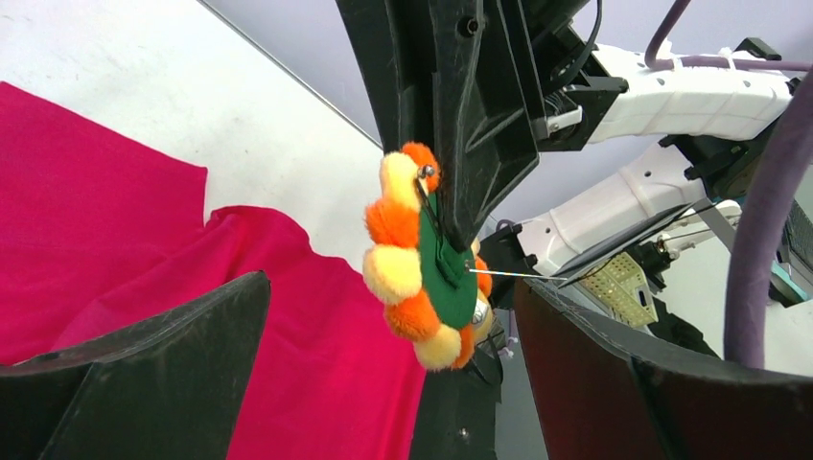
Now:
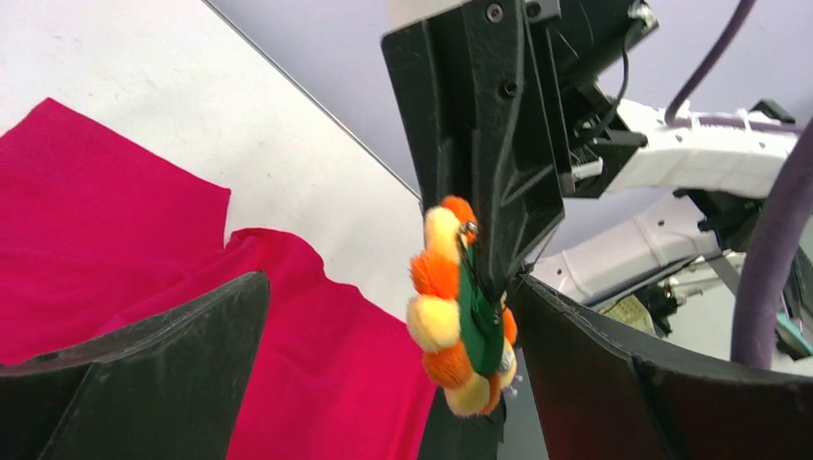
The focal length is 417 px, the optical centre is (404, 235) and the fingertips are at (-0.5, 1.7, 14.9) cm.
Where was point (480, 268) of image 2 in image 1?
[444, 216]
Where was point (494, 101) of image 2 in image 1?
[454, 40]
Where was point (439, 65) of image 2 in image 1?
[395, 7]
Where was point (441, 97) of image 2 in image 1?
[400, 41]
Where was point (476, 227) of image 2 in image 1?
[436, 172]
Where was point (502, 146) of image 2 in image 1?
[464, 87]
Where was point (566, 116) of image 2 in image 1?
[537, 58]
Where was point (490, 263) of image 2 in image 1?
[454, 209]
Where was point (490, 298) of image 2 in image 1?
[457, 247]
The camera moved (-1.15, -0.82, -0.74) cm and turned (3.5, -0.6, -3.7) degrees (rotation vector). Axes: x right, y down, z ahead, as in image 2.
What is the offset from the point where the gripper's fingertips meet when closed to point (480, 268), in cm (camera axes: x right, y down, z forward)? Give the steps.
Same point in image 1: (444, 216)
Lens distortion: small
With the camera's turn undone = (444, 216) rotated by (-3.5, 0.6, 3.7) degrees = (449, 244)
Disparity in x = 449 - 480 = -31 px
Pixels from centre = 449 - 404 = 45 px
Depth = (focal length · move right - pixels from centre · move ahead) / disparity = (417 · (-1.15) - 45 · (-0.74)) / (-31) = (-479.55 - (-33.3)) / (-31) = -446.25 / (-31) = 14.4 cm
Right of the camera = (x - centre x) · depth / focal length = (480 - 404) · 14.4 / 417 = 2.6 cm
Down from the camera = (y - centre y) · depth / focal length = (268 - 235) · 14.4 / 417 = 1.1 cm
From the fingertips = (right, down, depth) - fingertips = (2.6, 1.1, 14.4) - (-0.5, 1.7, 14.9) = (3.1, -0.6, -0.5) cm
If I closed now, would that point be between the fingertips? maybe
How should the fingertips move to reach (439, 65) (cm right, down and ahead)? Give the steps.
Same point in image 1: (395, 7)
Lens distortion: small
With the camera's turn undone = (395, 7) rotated by (-3.5, 0.6, 3.7) degrees = (413, 39)
Disparity in x = 413 - 439 = -26 px
Pixels from centre = 413 - 404 = 9 px
Depth = (focal length · move right - pixels from centre · move ahead) / disparity = (417 · (-1.15) - 9 · (-0.74)) / (-26) = (-479.55 - (-6.66)) / (-26) = -472.89 / (-26) = 18.2 cm
Right of the camera = (x - centre x) · depth / focal length = (439 - 404) · 18.2 / 417 = 1.5 cm
Down from the camera = (y - centre y) · depth / focal length = (65 - 235) · 18.2 / 417 = -7.4 cm
From the fingertips = (right, down, depth) - fingertips = (1.5, -7.4, 18.2) - (-0.5, 1.7, 14.9) = (2.0, -9.1, 3.3) cm
If I closed now, would that point be between the fingertips? no
